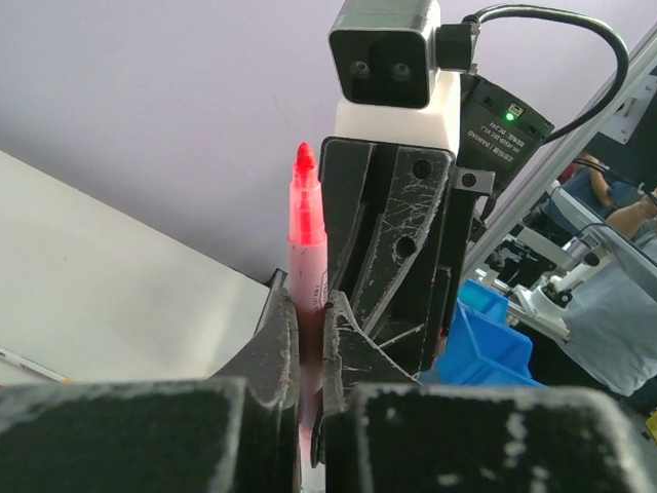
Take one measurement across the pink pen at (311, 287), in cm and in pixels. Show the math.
Physical span ≈ 1.0 cm
Edge pixels: (290, 287), (326, 287)
Span in pixels = 326 - 290 = 36 px
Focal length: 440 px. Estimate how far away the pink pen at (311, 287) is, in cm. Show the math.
Depth = focal length × physical span / span in pixels = 440 × 1.0 / 36 = 12.2 cm
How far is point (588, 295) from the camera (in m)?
1.34
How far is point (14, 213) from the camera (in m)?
0.67
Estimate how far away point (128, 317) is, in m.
0.62
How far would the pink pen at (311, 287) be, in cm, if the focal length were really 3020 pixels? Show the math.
Depth = focal length × physical span / span in pixels = 3020 × 1.0 / 36 = 83.9 cm
